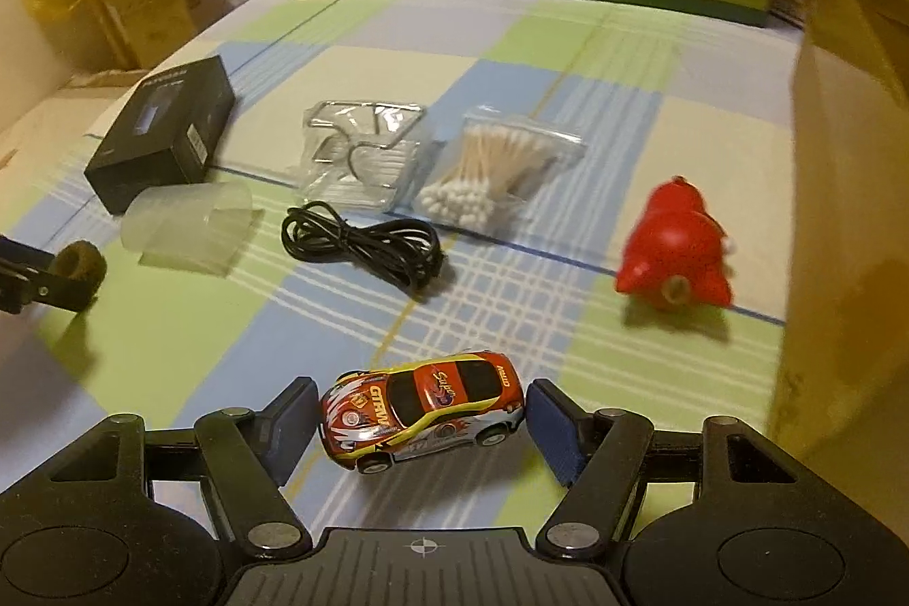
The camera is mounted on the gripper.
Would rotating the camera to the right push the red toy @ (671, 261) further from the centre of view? no
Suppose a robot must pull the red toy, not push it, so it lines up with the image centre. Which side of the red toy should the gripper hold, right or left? left
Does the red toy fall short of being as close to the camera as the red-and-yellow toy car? yes
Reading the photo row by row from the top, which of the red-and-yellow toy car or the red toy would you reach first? the red toy
